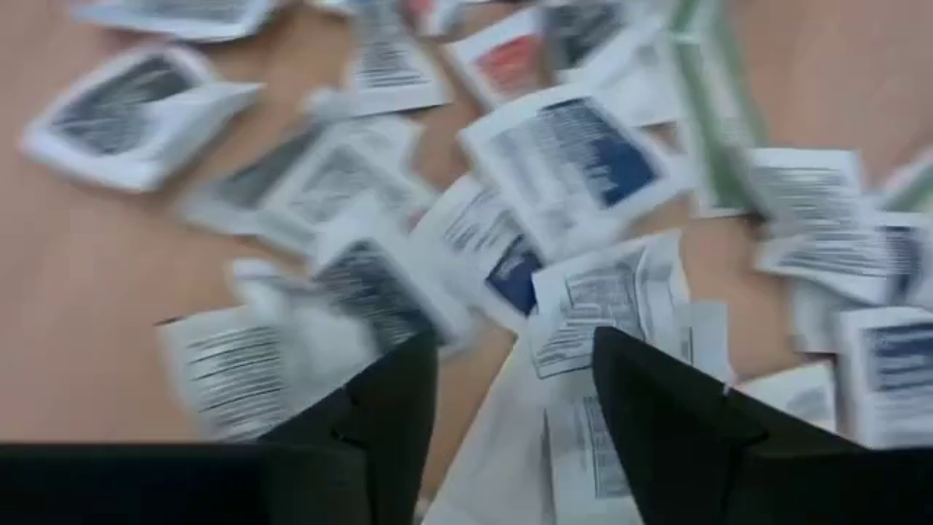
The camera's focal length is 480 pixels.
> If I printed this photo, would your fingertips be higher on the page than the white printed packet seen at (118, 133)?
No.
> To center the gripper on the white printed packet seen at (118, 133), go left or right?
Left.
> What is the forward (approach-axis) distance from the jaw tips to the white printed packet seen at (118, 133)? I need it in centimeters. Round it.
4 centimeters.
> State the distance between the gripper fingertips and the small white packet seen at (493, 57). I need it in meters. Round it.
0.10 meters.
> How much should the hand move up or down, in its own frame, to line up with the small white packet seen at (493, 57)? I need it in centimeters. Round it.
Up 7 centimeters.
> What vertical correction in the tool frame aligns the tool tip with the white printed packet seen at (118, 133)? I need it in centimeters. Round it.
Up 4 centimeters.
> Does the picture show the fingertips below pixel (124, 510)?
No.
